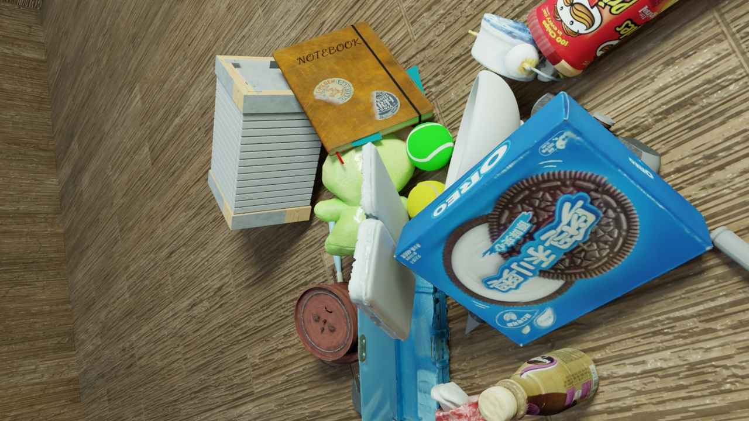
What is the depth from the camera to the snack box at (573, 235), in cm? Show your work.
Edge pixels: (470, 311), (644, 160)
Actual size parallel to the image plane ≈ 23.4 cm
Apparent size = sqrt((644 - 470)^2 + (311 - 160)^2) = 230 px
Focal length ≈ 540 px
Distance = focal length * actual size / apparent size = 540 * 23.4 / 230 = 54.9 cm
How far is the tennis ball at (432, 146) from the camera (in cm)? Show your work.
Edge pixels: (429, 122), (429, 171)
Actual size parallel to the image plane ≈ 6.7 cm
Apparent size = 171 - 122 = 49 px
Distance = focal length * actual size / apparent size = 540 * 6.7 / 49 = 73.8 cm
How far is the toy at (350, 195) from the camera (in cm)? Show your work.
Edge pixels: (405, 143), (325, 250)
Actual size parallel to the image plane ≈ 19.2 cm
Apparent size = sqrt((405 - 325)^2 + (250 - 143)^2) = 134 px
Distance = focal length * actual size / apparent size = 540 * 19.2 / 134 = 77.4 cm
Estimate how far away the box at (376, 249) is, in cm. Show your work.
Edge pixels: (369, 143), (406, 339)
Actual size parallel to the image plane ≈ 23.6 cm
Apparent size = sqrt((406 - 369)^2 + (339 - 143)^2) = 199 px
Distance = focal length * actual size / apparent size = 540 * 23.6 / 199 = 64.0 cm
